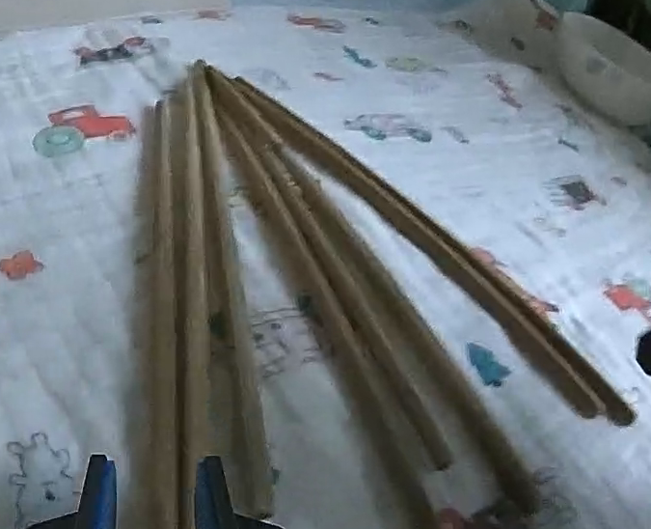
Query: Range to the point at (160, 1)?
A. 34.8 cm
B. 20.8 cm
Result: A
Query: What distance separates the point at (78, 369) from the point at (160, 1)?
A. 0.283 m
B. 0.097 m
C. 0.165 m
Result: A
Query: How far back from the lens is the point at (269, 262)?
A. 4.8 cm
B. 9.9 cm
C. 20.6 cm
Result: C
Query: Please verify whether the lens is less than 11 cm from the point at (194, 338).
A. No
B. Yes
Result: A
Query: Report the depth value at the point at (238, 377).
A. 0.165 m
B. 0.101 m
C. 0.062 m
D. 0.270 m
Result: A
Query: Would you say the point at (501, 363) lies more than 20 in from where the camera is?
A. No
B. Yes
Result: A
